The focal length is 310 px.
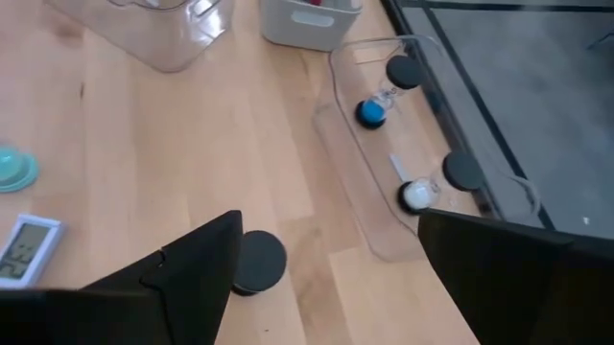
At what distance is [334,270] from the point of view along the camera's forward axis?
35.4cm

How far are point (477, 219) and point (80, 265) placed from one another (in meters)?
0.34

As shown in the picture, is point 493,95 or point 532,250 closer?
point 532,250

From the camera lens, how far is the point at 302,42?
1.525ft

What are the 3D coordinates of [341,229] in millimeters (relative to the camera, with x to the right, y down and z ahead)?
(42, 70, 377)

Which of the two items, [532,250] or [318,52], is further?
[318,52]

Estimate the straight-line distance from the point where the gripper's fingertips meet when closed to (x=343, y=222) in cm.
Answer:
27.8

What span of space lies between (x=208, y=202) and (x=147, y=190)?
0.216 feet

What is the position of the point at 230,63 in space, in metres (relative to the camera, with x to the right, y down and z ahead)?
(-0.105, -0.150, 0.433)

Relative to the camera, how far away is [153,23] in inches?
16.73

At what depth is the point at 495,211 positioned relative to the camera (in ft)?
1.43

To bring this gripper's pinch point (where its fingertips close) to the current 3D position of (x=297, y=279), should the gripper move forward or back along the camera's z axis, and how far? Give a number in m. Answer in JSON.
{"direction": "forward", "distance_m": 0.231}

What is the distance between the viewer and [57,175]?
1.043ft

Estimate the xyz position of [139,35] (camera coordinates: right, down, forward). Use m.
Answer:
(-0.221, -0.180, 0.411)

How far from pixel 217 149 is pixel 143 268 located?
32.3 cm

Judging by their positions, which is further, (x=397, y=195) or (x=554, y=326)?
(x=397, y=195)

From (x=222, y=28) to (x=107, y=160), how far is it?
0.25 metres

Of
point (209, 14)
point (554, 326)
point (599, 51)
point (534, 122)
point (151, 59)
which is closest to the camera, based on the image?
point (554, 326)

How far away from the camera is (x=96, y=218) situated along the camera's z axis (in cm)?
31.2

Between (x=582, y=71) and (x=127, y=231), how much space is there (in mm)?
3061

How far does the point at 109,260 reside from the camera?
301 millimetres

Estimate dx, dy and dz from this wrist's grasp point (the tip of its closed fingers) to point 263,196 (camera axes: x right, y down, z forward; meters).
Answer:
(-0.061, 0.012, 0.259)

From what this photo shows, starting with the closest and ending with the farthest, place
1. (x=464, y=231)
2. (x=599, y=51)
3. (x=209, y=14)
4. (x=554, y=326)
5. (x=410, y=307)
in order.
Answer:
1. (x=554, y=326)
2. (x=464, y=231)
3. (x=410, y=307)
4. (x=209, y=14)
5. (x=599, y=51)

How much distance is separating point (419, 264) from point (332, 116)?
0.23m

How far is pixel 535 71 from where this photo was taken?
212.6 cm

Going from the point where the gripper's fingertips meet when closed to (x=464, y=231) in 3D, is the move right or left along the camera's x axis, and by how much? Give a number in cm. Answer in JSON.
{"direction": "right", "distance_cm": 3.2}

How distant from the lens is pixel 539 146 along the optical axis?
1.83m
